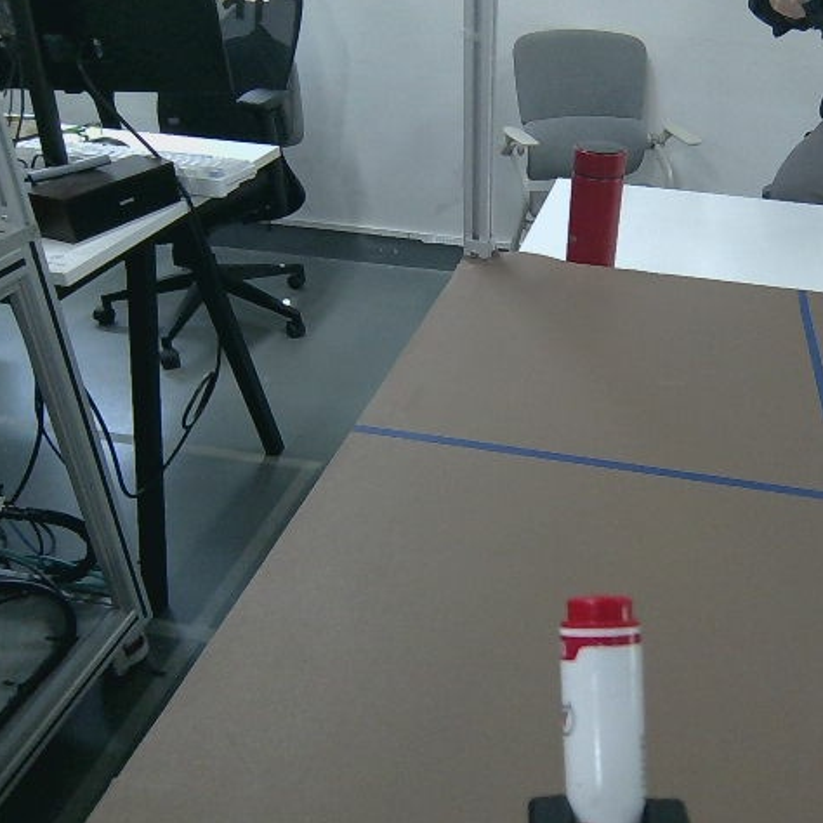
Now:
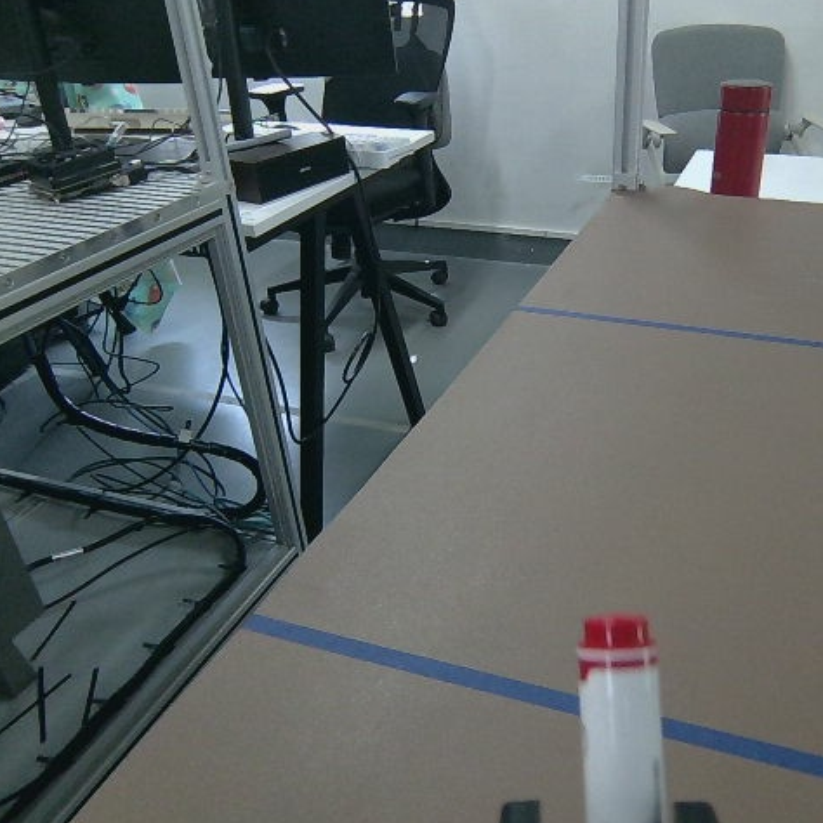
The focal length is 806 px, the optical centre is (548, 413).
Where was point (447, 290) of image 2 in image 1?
[304, 296]
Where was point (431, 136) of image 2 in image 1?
[276, 151]
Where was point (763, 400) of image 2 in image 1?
[613, 555]
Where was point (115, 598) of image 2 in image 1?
out of view
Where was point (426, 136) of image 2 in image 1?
[270, 152]
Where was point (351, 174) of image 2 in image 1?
[183, 203]
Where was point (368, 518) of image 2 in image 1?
[166, 763]
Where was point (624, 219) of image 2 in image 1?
[475, 298]
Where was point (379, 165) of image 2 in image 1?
[214, 193]
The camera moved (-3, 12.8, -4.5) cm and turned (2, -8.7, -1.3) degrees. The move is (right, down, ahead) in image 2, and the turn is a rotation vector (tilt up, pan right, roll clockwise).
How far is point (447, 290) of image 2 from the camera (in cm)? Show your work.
Match in image 1: (304, 296)
Lens distortion: small
With the camera's turn undone = (304, 296) rotated by (-2, 8.7, 1.3) degrees = (436, 324)
Disparity in y = 324 − 290 = 34 px
Pixels from centre = 324 − 413 = -89 px
Depth = (focal length × move down − pixels from centre × move ahead) / disparity = (806 × 12.8 − (-89) × (-4.5)) / 34 = (10316.8 − 400.5) / 34 = 9916.3 / 34 = 291.7 cm
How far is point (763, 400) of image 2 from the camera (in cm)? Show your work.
Match in image 1: (613, 555)
Lens distortion: small
With the camera's turn undone = (613, 555) rotated by (-2, 8.7, 1.3) degrees = (736, 591)
Disparity in y = 591 − 400 = 191 px
Pixels from centre = 591 − 413 = 178 px
Depth = (focal length × move down − pixels from centre × move ahead) / disparity = (806 × 12.8 − 178 × (-4.5)) / 191 = (10316.8 − (-801)) / 191 = 11117.8 / 191 = 58.2 cm
